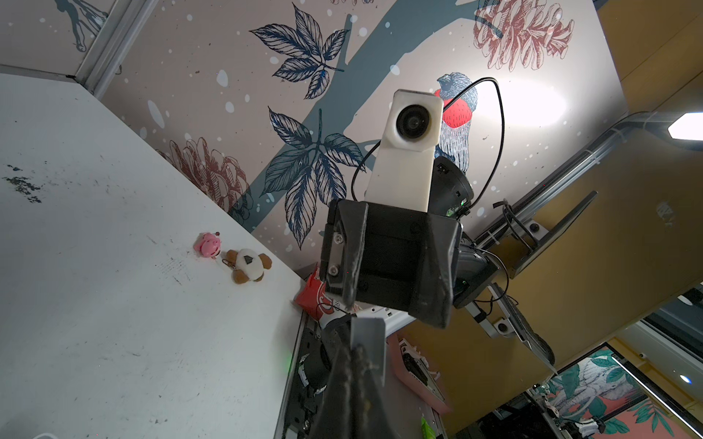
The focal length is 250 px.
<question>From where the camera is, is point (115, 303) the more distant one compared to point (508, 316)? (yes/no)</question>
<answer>No.</answer>
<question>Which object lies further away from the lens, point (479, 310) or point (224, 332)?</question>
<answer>Point (479, 310).</answer>
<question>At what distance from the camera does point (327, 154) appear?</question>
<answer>Roughly 25.7 inches.</answer>
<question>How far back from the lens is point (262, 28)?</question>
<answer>Roughly 22.1 inches.</answer>
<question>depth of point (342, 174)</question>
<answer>Roughly 26.4 inches.</answer>
